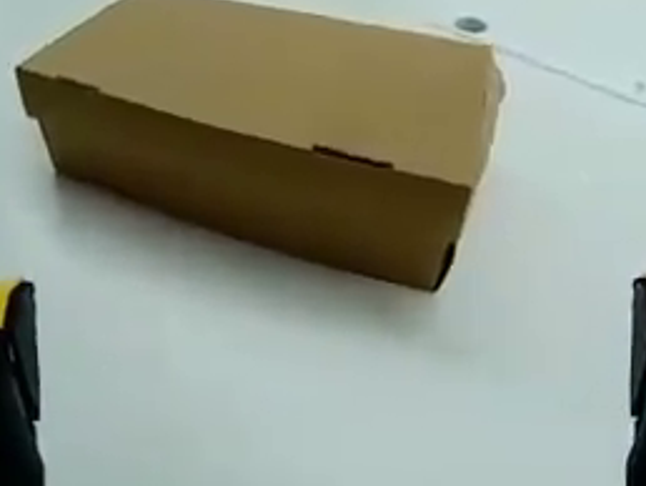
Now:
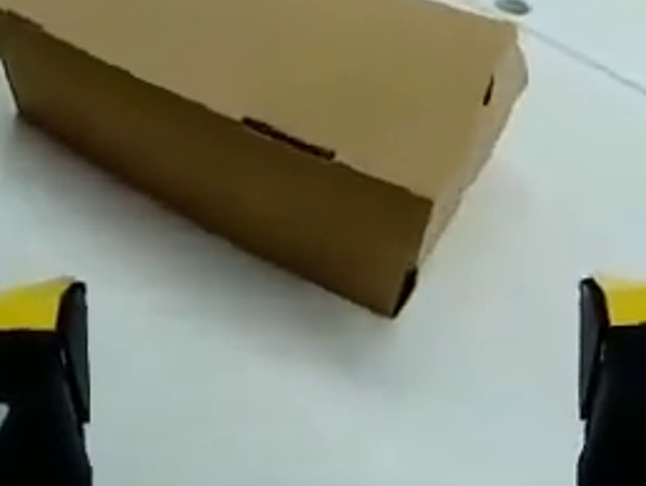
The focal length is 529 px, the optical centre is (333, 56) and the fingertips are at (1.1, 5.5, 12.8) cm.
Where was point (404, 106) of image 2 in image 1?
[427, 124]
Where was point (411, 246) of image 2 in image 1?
[451, 227]
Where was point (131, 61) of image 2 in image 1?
[188, 110]
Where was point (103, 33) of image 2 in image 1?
[152, 89]
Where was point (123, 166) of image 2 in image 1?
[166, 201]
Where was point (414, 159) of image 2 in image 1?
[443, 160]
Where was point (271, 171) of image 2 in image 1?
[316, 186]
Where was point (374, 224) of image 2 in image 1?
[416, 215]
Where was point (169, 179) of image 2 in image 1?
[211, 206]
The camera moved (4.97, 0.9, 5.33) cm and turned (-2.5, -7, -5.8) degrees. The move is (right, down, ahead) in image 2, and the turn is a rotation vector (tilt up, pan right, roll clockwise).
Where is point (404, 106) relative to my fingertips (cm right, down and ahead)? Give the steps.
In image 1: (427, 124)
Lens distortion: small
Without the rotation = (427, 124) rotated by (2.5, 7, 5.8) degrees = (488, 115)
Disparity in x = 488 - 404 = 84 px
Pixels from centre = 488 - 333 = 155 px
Depth = (focal length × move right - pixels from centre × move ahead) / disparity = (529 × 4.97 - 155 × 5.33) / 84 = (2629.13 - 826.15) / 84 = 1802.98 / 84 = 21.5 cm
Right of the camera = (x - centre x) × depth / focal length = (404 - 333) × 21.5 / 529 = 2.9 cm
Down from the camera = (y - centre y) × depth / focal length = (106 - 56) × 21.5 / 529 = 2.0 cm
Offset = (right, down, depth) - fingertips = (2.9, 2.0, 21.5) - (1.1, 5.5, 12.8) = (1.8, -3.5, 8.7) cm
Between the fingers? no
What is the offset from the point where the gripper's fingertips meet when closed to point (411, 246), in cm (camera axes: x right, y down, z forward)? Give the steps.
In image 1: (451, 227)
Lens distortion: small
Without the rotation = (451, 227) rotated by (2.5, 7, 5.8) degrees = (501, 222)
Disparity in x = 501 - 411 = 90 px
Pixels from centre = 501 - 333 = 168 px
Depth = (focal length × move right - pixels from centre × move ahead) / disparity = (529 × 4.97 - 168 × 5.33) / 90 = (2629.13 - 895.44) / 90 = 1733.69 / 90 = 19.3 cm
Right of the camera ≈ 3.0 cm
Down from the camera ≈ 7.3 cm
Offset = (right, down, depth) - fingertips = (3.0, 7.3, 19.3) - (1.1, 5.5, 12.8) = (1.9, 1.8, 6.5) cm
Between the fingers? no
